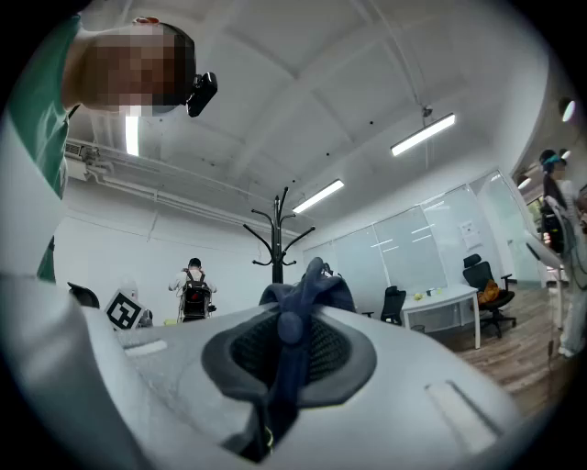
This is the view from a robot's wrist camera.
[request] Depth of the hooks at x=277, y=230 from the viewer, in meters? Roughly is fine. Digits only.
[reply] 0.7
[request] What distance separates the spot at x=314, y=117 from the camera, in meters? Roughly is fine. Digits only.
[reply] 2.0
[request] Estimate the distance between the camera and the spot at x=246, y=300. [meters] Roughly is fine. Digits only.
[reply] 2.8
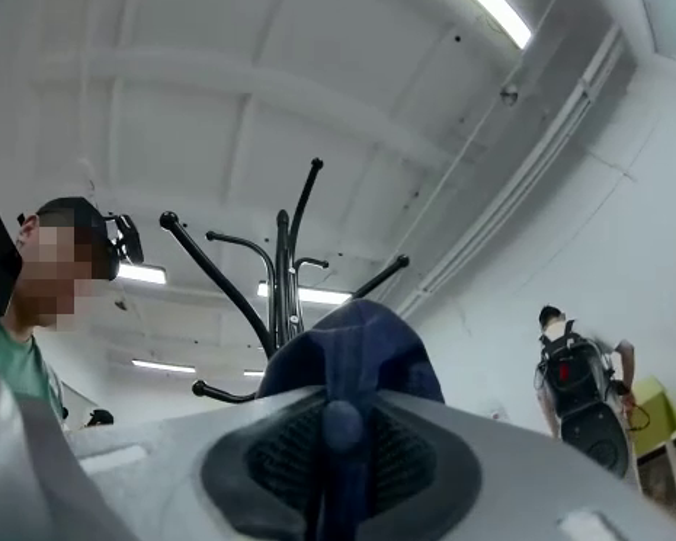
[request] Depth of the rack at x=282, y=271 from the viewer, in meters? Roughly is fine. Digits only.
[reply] 0.4
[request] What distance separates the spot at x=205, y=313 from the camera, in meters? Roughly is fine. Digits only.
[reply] 3.6
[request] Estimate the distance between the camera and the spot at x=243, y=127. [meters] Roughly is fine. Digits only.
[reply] 2.0
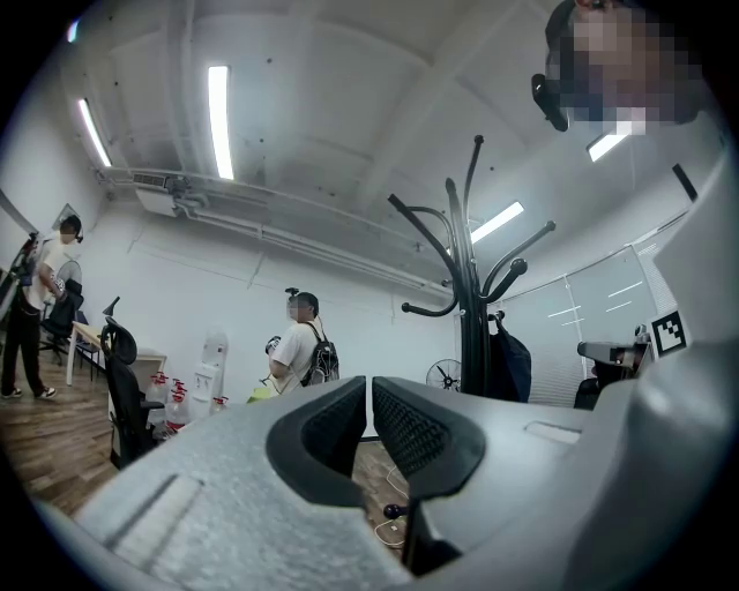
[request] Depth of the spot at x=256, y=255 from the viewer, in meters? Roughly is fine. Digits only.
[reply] 2.6
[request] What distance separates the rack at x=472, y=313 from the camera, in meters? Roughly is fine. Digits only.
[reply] 0.3
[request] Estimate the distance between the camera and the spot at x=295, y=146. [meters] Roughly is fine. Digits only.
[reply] 2.0
